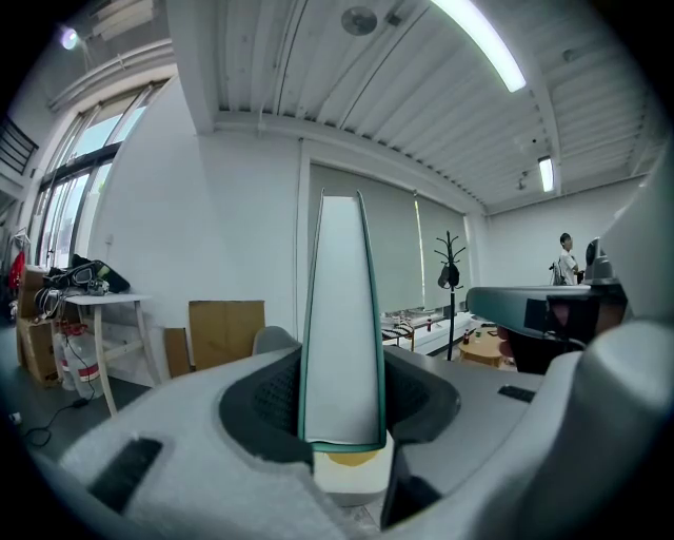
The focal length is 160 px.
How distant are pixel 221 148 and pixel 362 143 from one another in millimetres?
1602

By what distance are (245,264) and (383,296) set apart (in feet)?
5.202

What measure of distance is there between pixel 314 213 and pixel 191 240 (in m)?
1.222

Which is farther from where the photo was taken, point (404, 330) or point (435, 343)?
point (435, 343)

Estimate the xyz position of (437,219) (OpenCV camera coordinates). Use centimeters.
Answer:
(182.3, -90.9, 254.9)

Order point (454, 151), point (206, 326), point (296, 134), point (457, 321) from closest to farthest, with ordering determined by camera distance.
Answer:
point (206, 326) → point (296, 134) → point (454, 151) → point (457, 321)

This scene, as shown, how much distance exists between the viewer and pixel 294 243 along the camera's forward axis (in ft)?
4.586

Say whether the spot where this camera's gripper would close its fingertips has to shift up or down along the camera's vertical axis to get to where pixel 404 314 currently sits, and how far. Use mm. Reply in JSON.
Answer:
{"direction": "down", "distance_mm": 622}

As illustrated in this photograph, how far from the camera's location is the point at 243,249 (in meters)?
1.227

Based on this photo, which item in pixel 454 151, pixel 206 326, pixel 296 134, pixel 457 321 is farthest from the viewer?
pixel 457 321

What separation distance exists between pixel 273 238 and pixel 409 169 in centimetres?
210.2

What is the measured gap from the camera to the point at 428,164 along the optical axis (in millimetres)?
2079

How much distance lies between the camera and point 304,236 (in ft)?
4.637

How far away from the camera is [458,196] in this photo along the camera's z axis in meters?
2.548

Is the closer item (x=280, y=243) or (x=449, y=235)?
(x=280, y=243)

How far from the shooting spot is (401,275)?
2091 millimetres

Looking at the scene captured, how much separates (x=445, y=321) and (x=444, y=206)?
2.219 meters

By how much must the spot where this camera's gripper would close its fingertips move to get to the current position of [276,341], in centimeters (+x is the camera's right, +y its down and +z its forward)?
(-51.4, 54.0, 109.8)

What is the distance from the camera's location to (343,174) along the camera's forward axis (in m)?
1.856

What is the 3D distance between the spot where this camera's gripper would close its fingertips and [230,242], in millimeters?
1441

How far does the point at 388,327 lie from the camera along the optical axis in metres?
1.296

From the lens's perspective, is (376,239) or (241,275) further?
(376,239)

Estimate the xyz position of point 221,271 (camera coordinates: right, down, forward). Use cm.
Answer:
(-95.5, 1.5, 114.4)

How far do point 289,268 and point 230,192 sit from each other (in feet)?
2.932

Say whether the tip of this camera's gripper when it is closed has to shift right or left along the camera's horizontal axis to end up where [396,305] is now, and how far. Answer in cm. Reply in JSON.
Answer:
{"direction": "right", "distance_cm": 78.1}

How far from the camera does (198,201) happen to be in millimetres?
1081

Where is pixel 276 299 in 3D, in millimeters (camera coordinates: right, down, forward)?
(-523, 251, 1302)
